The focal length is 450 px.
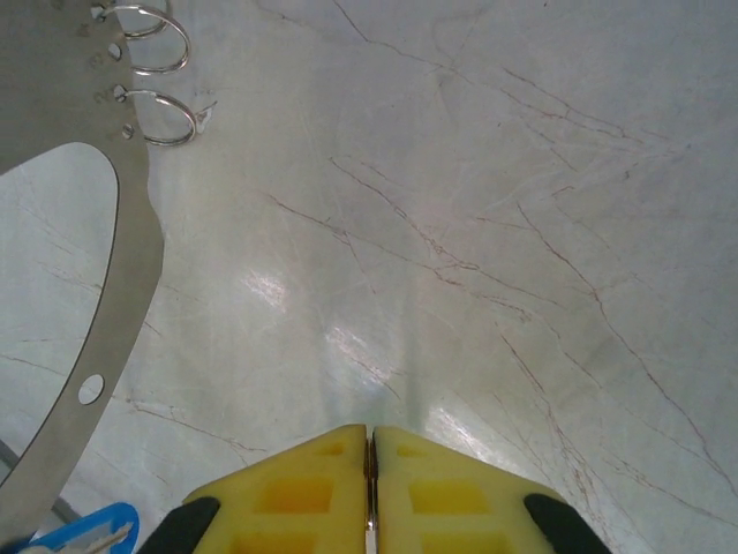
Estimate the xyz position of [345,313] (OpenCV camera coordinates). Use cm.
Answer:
(-0.5, 1.0, 12.9)

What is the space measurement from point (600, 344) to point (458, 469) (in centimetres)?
5.8

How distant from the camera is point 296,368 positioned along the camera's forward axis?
137 millimetres

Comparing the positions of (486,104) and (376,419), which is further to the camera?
(376,419)

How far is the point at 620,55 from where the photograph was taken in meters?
0.099

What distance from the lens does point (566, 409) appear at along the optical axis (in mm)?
114

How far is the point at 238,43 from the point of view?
12.8 cm

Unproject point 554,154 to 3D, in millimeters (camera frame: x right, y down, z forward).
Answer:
(45, -29, 106)

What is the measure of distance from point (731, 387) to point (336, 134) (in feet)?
0.369

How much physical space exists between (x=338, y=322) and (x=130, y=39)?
0.355ft

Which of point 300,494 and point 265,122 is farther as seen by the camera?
point 265,122

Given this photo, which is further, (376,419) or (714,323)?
(376,419)

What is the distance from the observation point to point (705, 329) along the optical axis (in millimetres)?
101

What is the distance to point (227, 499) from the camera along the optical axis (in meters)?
0.063

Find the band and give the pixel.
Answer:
[110, 313]

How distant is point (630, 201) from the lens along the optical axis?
10.2 cm

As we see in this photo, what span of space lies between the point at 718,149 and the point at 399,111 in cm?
7.1

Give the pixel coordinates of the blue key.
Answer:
(69, 537)

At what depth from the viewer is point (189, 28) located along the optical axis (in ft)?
0.433
